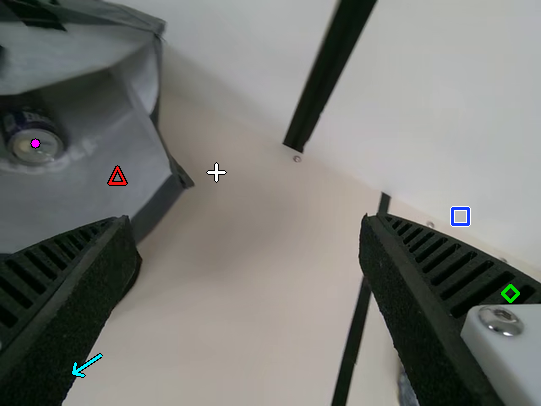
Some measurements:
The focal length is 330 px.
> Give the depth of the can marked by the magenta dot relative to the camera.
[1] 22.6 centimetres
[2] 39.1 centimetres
2
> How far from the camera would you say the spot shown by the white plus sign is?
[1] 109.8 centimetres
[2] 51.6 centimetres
2
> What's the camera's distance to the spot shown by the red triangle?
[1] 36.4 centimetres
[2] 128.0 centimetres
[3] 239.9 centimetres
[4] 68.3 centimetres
1
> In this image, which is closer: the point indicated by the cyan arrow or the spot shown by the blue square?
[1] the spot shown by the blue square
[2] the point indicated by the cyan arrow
2
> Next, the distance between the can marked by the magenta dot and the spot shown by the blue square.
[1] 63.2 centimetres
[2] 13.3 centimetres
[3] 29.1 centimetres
1
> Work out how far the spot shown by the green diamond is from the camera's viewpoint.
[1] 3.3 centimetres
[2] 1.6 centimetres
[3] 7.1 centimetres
3
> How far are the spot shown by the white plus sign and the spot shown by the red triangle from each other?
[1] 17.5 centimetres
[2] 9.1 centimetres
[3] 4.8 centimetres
1
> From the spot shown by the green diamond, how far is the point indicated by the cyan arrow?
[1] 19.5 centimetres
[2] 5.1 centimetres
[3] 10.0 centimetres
3
